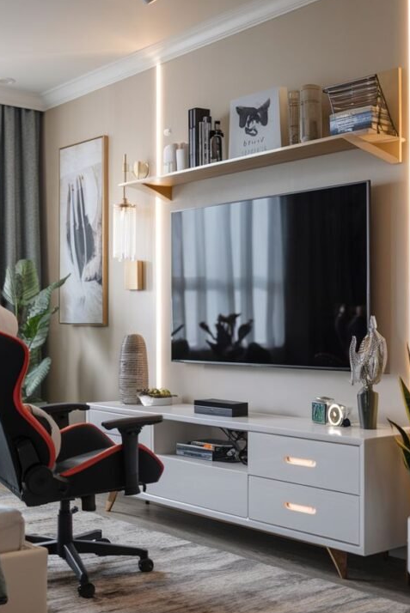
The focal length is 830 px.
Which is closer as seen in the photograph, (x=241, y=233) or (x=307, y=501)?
(x=307, y=501)

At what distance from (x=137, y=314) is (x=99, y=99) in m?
1.54

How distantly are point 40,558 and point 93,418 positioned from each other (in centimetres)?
199

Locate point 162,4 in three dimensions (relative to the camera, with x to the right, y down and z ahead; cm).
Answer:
(-22, -157, 436)

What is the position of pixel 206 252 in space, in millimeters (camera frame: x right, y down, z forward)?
(9, -296, 4605)

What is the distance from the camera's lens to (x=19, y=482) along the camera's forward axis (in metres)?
2.95

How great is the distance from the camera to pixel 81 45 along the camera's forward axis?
5031 millimetres

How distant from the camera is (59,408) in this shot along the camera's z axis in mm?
3648

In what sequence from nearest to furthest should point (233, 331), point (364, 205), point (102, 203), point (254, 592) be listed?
1. point (254, 592)
2. point (364, 205)
3. point (233, 331)
4. point (102, 203)

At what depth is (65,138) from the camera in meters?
6.04

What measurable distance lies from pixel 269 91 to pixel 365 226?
94cm

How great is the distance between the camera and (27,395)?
5513mm

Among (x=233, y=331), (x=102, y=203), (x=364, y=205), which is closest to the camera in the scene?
(x=364, y=205)

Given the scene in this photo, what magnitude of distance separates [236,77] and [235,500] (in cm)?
225

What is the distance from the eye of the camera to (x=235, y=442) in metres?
4.18

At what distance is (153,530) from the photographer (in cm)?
410

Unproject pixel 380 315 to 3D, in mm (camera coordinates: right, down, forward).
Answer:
(783, 41, 3729)

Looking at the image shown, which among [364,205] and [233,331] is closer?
[364,205]

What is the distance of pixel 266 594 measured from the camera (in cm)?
309

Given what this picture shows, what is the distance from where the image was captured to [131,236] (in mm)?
5091

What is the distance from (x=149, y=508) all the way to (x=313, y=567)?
1.36 m

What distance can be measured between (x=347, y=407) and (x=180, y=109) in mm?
2160

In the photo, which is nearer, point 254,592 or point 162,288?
point 254,592
